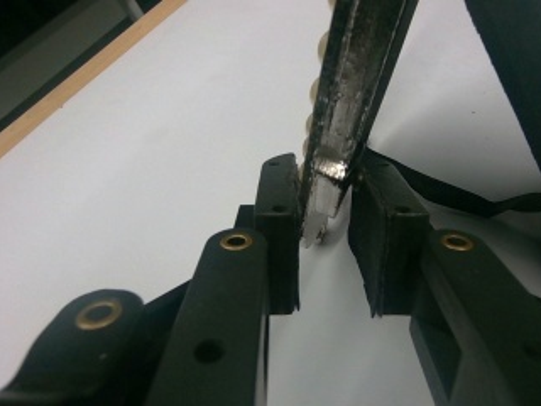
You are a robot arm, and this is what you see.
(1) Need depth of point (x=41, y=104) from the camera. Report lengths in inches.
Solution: 15.0 inches
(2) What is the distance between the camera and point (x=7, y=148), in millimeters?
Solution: 344 millimeters
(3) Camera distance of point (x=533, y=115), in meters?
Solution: 0.089 meters
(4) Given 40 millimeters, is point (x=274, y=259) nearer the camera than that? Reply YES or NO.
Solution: NO
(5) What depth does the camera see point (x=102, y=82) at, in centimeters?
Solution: 36.1 centimeters
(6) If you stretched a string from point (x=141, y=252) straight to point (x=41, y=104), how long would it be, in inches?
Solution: 10.5 inches
